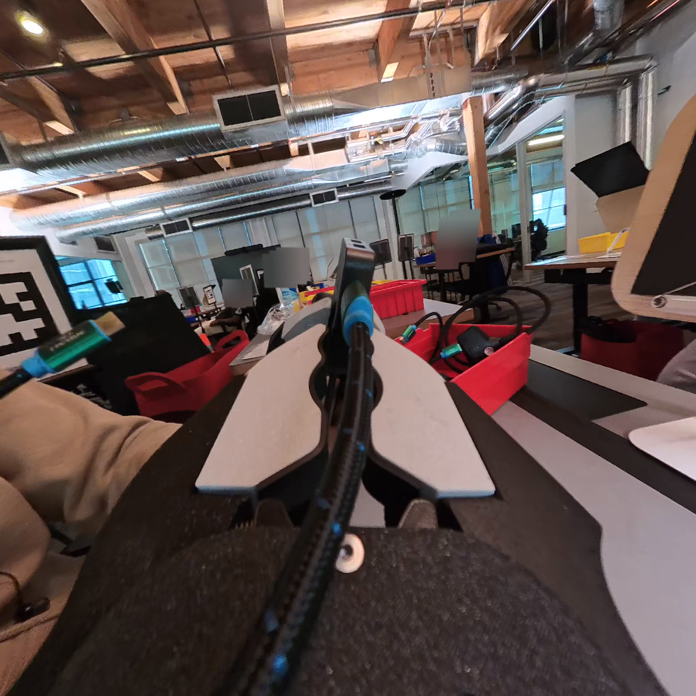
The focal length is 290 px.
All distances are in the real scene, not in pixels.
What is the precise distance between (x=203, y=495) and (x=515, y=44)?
490.3cm

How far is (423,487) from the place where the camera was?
0.064 meters

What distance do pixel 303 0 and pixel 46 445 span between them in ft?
13.743

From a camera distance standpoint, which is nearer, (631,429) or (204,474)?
(204,474)

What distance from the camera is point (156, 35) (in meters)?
2.774

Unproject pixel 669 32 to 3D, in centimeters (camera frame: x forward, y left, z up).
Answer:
(329.3, -362.4, 355.8)

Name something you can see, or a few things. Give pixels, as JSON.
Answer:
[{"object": "plugged-in braided HDMI cable", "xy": [356, 320]}]

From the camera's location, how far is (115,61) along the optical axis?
2230mm

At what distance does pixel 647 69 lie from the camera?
11.281 feet

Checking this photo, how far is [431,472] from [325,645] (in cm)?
3.7

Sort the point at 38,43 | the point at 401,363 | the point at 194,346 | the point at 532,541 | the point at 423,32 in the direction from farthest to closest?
the point at 423,32, the point at 38,43, the point at 194,346, the point at 401,363, the point at 532,541

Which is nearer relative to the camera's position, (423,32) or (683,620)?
(683,620)

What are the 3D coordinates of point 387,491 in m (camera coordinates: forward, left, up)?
(0.072, -0.010, -0.036)

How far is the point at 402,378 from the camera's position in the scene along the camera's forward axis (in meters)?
0.095

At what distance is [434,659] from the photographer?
39mm

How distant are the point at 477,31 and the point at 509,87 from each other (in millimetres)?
754

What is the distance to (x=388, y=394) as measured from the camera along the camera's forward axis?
8.9 cm

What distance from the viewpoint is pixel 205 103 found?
362.2cm
